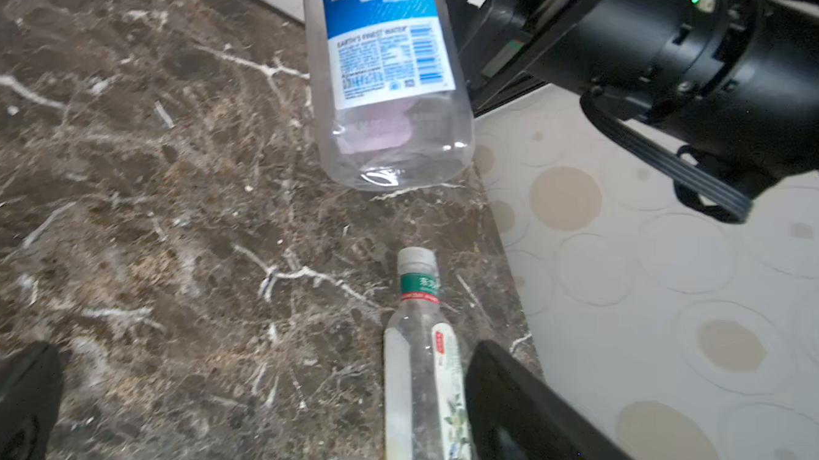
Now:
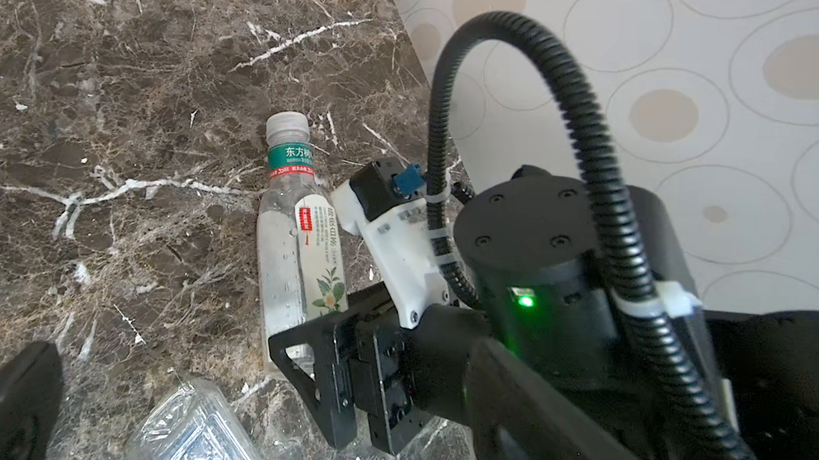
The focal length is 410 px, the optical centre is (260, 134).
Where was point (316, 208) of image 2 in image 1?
[447, 336]
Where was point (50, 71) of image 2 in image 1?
[266, 167]
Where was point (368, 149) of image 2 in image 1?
[461, 299]
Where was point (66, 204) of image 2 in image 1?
[268, 272]
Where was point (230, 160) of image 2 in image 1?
[367, 274]
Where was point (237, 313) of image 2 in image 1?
[367, 412]
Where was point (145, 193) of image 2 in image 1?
[313, 281]
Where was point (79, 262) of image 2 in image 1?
[271, 323]
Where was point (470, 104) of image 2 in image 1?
[540, 283]
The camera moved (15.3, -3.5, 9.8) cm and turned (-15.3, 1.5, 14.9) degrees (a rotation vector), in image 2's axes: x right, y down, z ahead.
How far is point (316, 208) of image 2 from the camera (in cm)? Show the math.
In image 1: (447, 336)
Lens distortion: small, but non-square pixels can throw off triangulation
Depth: about 33.6 cm
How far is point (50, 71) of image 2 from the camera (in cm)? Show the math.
In image 1: (266, 167)
Lens distortion: small
Without the rotation = (266, 167) rotated by (15.3, -1.5, -14.9) degrees = (249, 56)
Shift in x = 249 - 50 = 199 px
Pixels from centre = 249 - 260 = -11 px
Depth = (focal length * move right - pixels from centre * move ahead) / shift = (410 * 15.3 - (-11) * 9.8) / 199 = (6273 - (-107.8)) / 199 = 6380.8 / 199 = 32.1 cm
